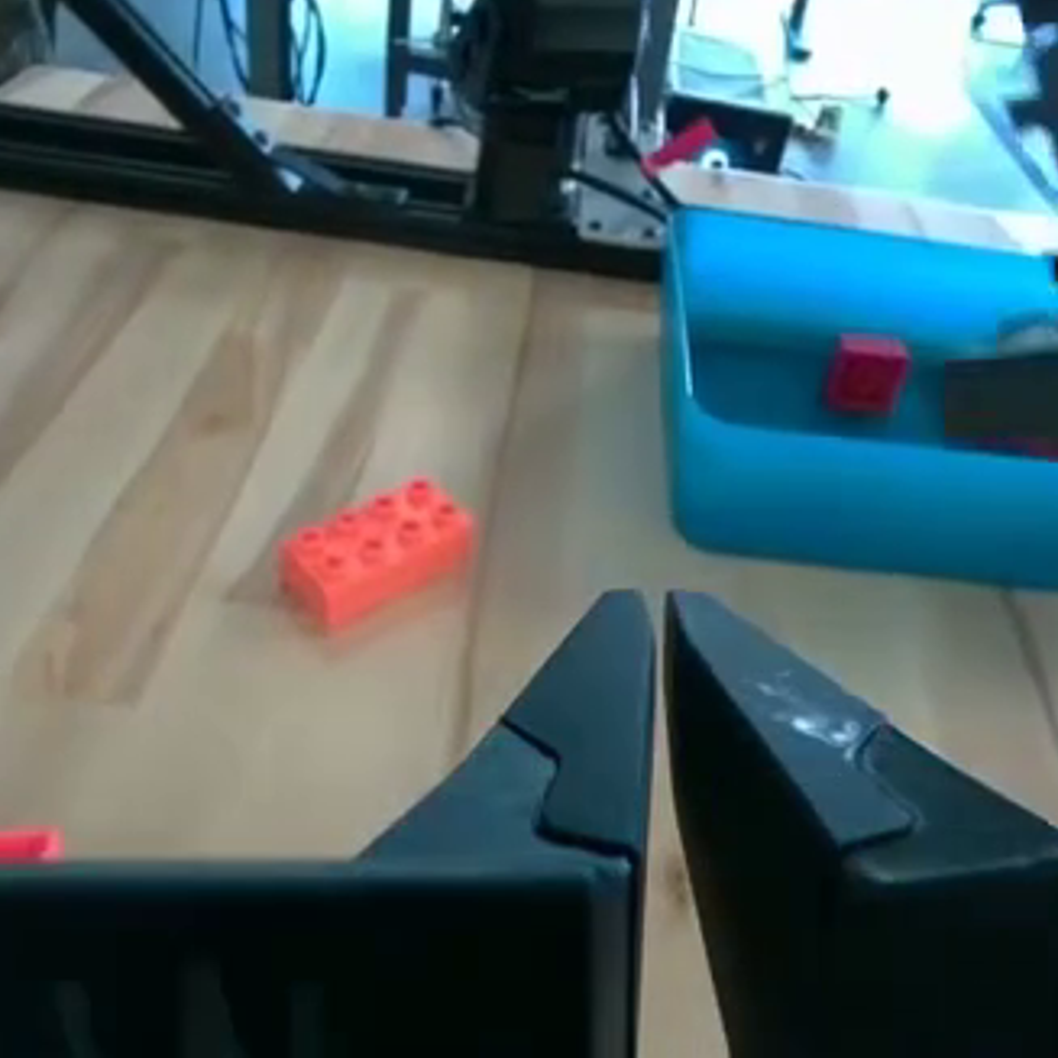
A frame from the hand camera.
Q1. 70 millimetres: is the orange block at 363,558 wider than that?
A1. no

Q2. Before I go further, how long is the orange block at 363,558?
A2. around 67 millimetres

Q3. What depth would a depth sensor at the camera report for the orange block at 363,558?
A3. around 367 millimetres

Q4. So how far away from us is the red block at 865,376 in this picture?
A4. around 504 millimetres

